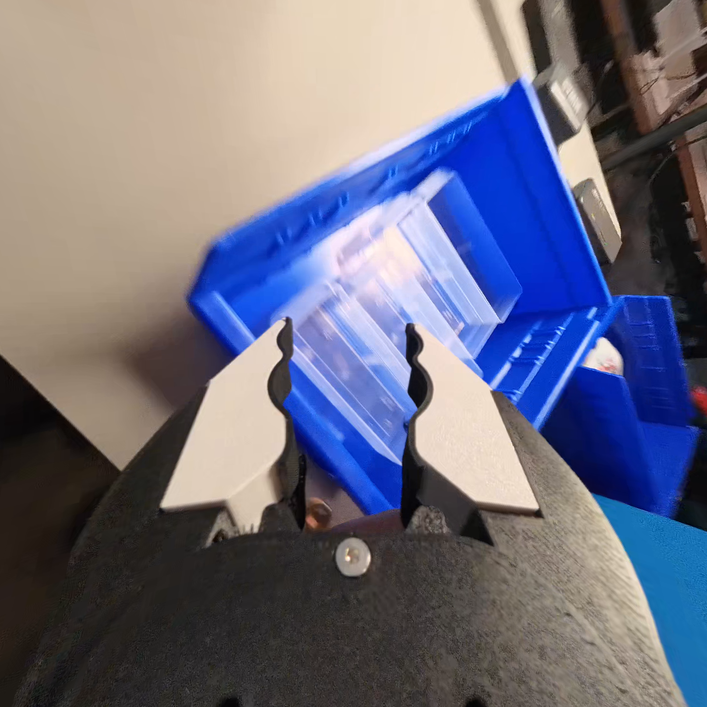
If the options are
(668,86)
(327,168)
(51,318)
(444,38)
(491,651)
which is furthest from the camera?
(668,86)

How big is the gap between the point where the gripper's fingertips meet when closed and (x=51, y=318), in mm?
173

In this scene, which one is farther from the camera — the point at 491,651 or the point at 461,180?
the point at 461,180

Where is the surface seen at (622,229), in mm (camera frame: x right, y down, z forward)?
(2137, -988, 2359)

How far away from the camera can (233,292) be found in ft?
0.670

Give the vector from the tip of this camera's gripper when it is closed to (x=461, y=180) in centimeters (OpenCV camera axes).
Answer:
(10.7, -15.6, 13.9)

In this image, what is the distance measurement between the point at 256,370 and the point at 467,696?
0.086m

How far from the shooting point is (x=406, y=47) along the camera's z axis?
306 mm

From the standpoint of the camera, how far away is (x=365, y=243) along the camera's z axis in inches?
10.79

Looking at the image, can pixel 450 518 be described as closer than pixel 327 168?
Yes

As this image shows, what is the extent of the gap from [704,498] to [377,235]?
113.3 cm

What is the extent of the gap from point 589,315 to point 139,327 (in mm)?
373

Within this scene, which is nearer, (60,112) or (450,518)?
(450,518)

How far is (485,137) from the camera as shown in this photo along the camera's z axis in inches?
10.22

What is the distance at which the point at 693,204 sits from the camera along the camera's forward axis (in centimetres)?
117.9

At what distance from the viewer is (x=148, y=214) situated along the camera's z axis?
7.69 inches

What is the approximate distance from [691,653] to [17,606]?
55.6cm

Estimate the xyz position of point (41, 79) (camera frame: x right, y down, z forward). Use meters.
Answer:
(-0.181, -0.159, 0.172)

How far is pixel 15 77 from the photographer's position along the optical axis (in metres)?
0.167

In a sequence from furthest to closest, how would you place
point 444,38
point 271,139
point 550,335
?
1. point 444,38
2. point 550,335
3. point 271,139

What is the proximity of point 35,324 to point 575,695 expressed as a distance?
25.3 centimetres

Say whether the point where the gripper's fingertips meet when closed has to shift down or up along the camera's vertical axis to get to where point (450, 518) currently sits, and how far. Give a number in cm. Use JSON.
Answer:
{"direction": "down", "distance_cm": 5.2}

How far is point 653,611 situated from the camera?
33.0cm

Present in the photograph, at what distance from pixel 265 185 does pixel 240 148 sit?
0.030 meters

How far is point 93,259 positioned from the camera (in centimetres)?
18.1

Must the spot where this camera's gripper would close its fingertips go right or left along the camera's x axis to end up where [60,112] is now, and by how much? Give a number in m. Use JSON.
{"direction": "left", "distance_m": 0.172}

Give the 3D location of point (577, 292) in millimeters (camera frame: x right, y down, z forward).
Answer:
(222, -61, 294)
